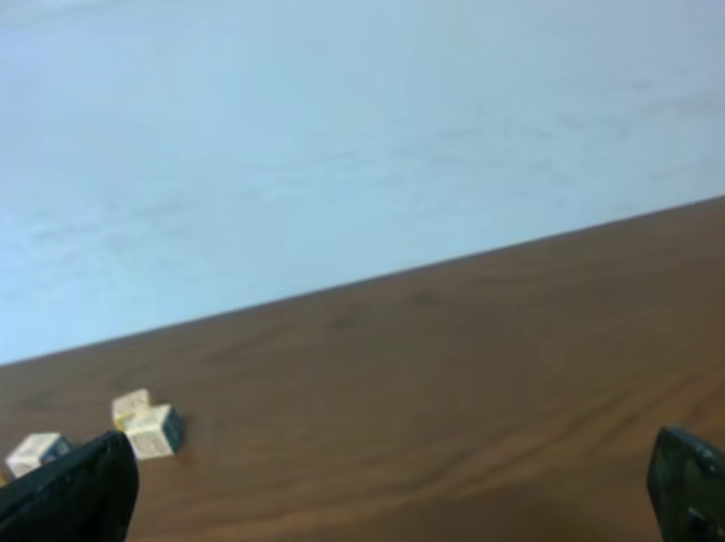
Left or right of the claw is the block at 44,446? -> left
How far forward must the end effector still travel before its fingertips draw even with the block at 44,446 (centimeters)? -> 24.7 centimeters
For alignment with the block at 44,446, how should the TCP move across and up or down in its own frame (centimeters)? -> left 27.3 centimeters / down 21.7 centimeters
